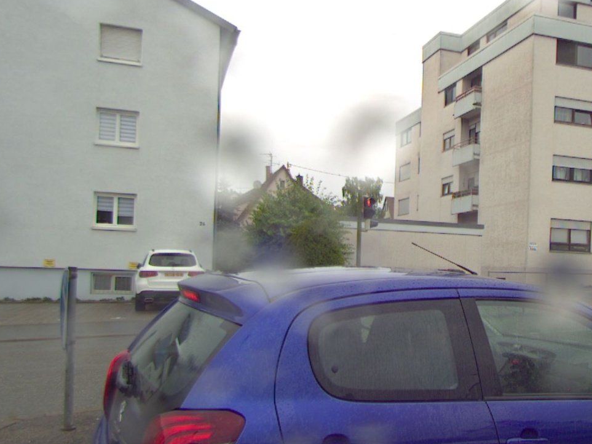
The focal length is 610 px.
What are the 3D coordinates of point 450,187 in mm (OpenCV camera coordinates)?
(9404, -2054, 36144)

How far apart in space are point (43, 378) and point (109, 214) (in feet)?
17.5

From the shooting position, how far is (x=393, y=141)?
52.0 metres

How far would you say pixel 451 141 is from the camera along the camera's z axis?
3556cm

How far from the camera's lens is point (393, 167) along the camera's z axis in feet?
170

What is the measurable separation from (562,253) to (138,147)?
20.0 metres

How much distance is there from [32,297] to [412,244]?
39.7 feet

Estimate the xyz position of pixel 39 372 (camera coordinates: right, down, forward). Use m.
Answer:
(-7.96, 4.58, 20.04)

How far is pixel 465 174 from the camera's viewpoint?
117 ft

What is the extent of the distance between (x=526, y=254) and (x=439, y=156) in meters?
11.6

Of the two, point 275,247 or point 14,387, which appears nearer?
point 275,247

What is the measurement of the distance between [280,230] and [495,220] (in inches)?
679

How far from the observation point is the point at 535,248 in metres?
28.1

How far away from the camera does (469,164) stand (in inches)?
1376

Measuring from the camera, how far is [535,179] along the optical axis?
28.3m

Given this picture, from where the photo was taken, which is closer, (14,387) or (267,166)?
(14,387)

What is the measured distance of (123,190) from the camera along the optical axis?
21031 millimetres

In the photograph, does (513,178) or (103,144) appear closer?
(103,144)

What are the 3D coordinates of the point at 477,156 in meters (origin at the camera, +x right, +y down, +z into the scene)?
(10.16, -3.53, 33.01)

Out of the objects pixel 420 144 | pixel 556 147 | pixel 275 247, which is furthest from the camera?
pixel 420 144

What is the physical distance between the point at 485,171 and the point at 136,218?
759 inches

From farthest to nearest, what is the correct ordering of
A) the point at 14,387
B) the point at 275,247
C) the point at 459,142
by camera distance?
the point at 459,142, the point at 14,387, the point at 275,247

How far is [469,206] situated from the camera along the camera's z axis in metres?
34.1
